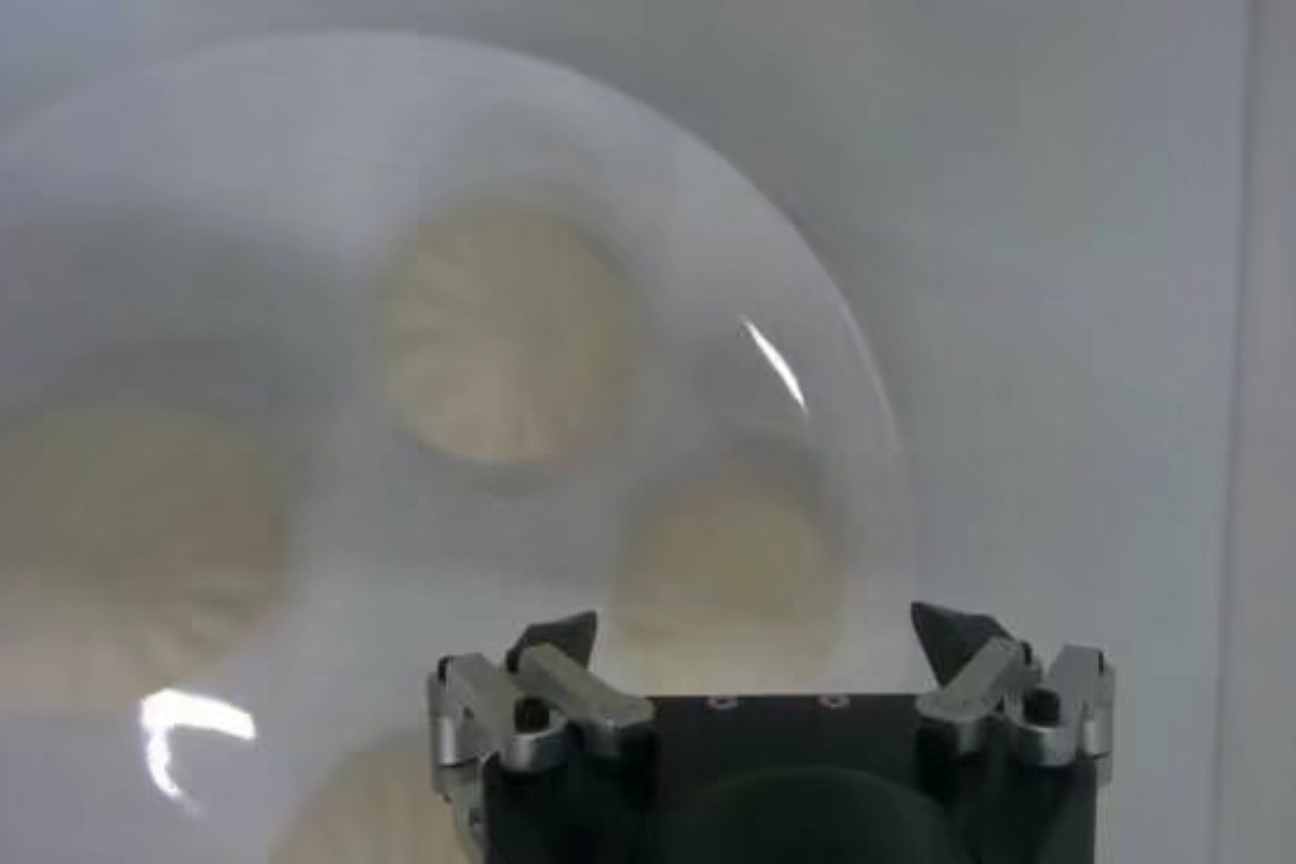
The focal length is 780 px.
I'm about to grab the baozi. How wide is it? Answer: For the baozi, the width is 0.081 metres.
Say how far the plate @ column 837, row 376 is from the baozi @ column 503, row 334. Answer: The distance of the plate from the baozi is about 0.115 metres.
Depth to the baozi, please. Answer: Relative to the camera, the baozi sits at a depth of 0.252 metres.
